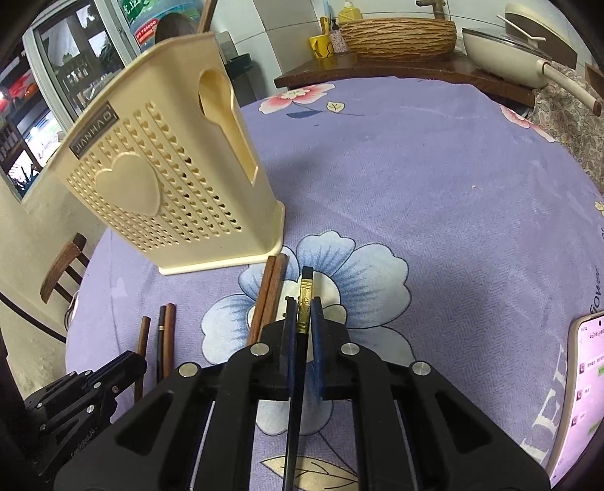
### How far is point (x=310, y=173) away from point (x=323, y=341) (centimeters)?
17.3 cm

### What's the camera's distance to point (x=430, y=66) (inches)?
15.5 in

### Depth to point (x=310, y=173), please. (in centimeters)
22.1 cm

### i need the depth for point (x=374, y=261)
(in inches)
5.7 in

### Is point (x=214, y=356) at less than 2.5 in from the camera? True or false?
False

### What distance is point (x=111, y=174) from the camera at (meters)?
0.099 m

